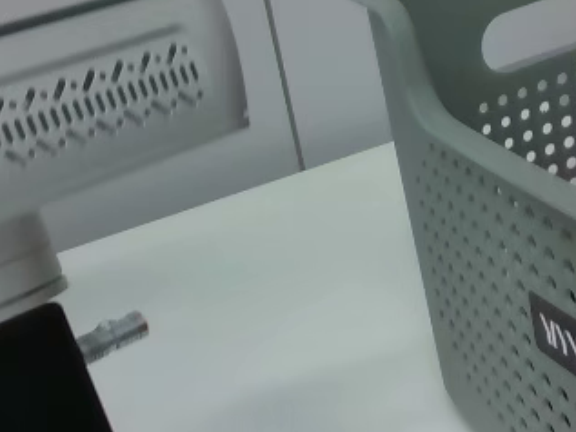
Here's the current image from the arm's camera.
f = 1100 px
1. what is distance of the surface at x=413, y=294 to the camera
Report lengths in cm.
Depth: 58.6 centimetres.
2. What distance separates the surface at x=135, y=245 from the camera? Report lengths in cm.
The depth is 71.9 centimetres.
3. Determine the distance from the surface at x=324, y=147 to the surface at x=358, y=264. Report lengths in cm.
roughly 20.3 centimetres
4. i need the depth for the surface at x=31, y=71
Report lengths in cm.
That's 29.4 centimetres.
